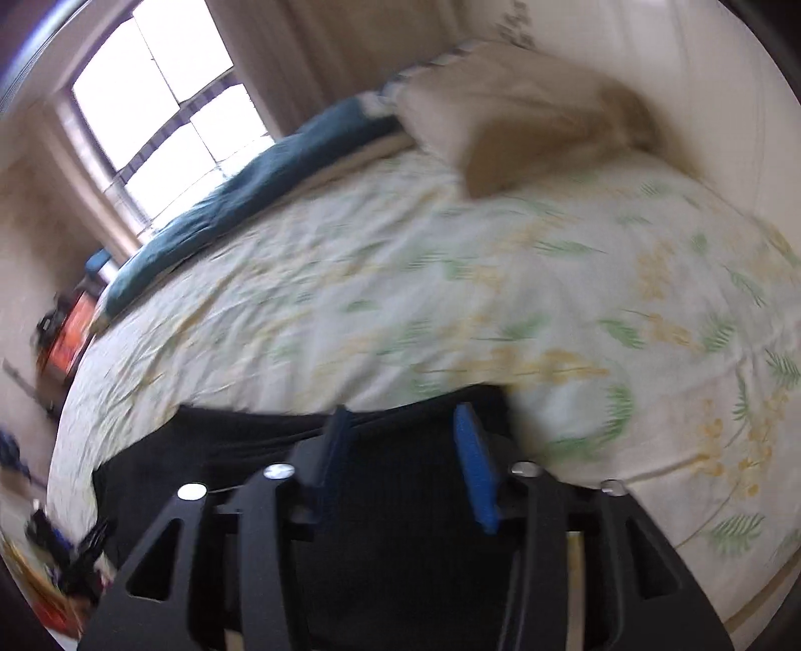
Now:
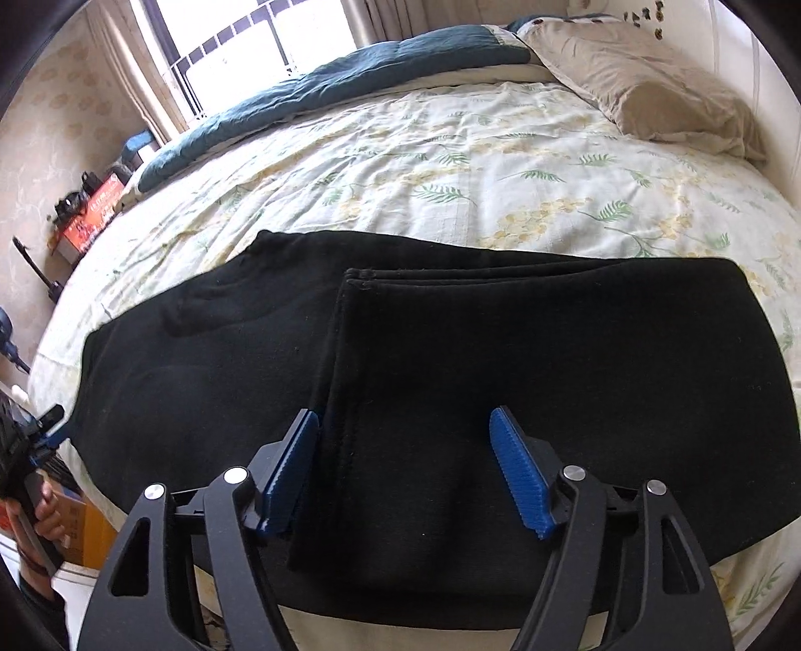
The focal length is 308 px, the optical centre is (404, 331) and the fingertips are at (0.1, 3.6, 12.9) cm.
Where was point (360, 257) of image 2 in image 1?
[225, 429]
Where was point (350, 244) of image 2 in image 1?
[219, 417]
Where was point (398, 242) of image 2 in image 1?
[242, 417]
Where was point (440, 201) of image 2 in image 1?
[277, 361]
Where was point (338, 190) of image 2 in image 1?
[223, 352]
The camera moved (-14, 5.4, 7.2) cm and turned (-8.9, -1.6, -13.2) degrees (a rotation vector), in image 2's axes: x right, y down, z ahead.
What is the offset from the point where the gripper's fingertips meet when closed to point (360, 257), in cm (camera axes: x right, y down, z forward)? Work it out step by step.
Same point in image 1: (225, 429)
Lens distortion: too large to triangulate
Depth by eye ~ 17.1 cm
Right of the camera = (x - centre x) * depth / focal length = (360 - 404) * 17.1 / 308 = -2.4 cm
Down from the camera = (y - centre y) * depth / focal length = (257 - 331) * 17.1 / 308 = -4.1 cm
Offset = (right, down, depth) - fingertips = (-2.4, -4.1, 17.1) - (0.1, 3.6, 12.9) = (-2.5, -7.7, 4.2) cm
Would the fingertips close on that exact spot? no
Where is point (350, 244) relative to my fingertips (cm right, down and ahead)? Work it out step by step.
Same point in image 1: (219, 417)
Lens distortion: too large to triangulate
Depth by eye ~ 17.7 cm
Right of the camera ~ -3.2 cm
Down from the camera ~ -5.2 cm
Offset = (right, down, depth) - fingertips = (-3.2, -5.2, 17.7) - (0.1, 3.6, 12.9) = (-3.3, -8.8, 4.8) cm
Would the fingertips close on that exact spot? no
